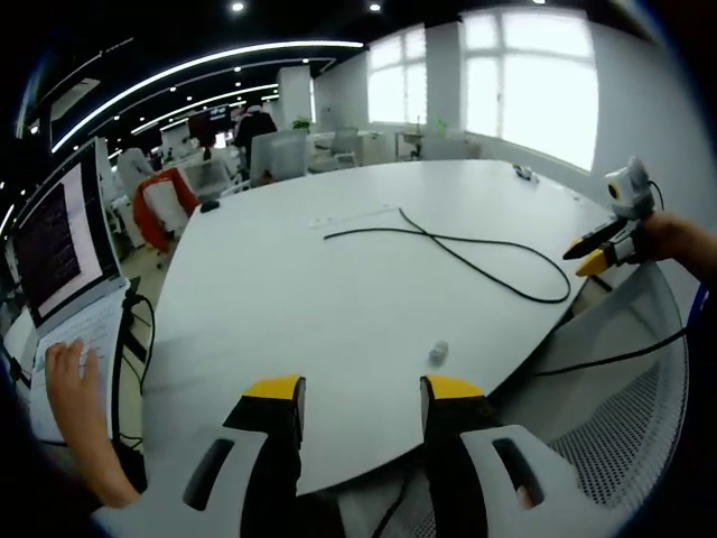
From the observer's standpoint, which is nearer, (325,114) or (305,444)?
(305,444)

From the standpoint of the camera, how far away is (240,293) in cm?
44.0

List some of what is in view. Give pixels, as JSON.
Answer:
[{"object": "small grey cable gland", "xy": [437, 352]}, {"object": "black cable", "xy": [449, 247]}]

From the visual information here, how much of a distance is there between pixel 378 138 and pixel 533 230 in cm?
305.6

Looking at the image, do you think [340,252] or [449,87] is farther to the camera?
[449,87]

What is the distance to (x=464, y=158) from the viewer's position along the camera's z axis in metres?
1.559

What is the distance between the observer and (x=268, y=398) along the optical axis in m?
0.080

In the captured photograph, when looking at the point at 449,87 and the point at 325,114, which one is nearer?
the point at 449,87

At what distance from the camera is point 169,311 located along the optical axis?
1.292 ft

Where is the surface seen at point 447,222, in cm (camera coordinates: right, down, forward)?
(25.5, -14.4, 66.0)

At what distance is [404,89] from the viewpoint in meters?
2.718

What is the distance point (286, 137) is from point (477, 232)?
4.560 feet

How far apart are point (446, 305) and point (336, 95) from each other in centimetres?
548.0

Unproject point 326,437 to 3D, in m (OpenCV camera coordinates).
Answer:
(-0.042, 0.199, 0.230)

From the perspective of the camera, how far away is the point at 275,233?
639 mm

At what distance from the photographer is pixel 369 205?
0.767 meters

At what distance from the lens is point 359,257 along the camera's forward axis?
526mm

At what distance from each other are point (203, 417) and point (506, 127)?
288.0 centimetres
